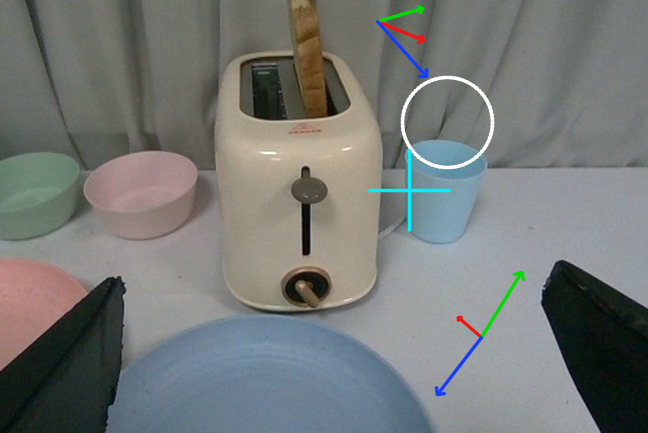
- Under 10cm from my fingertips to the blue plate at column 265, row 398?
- No
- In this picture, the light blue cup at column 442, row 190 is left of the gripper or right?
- Right
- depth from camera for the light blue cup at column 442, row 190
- 46.7cm
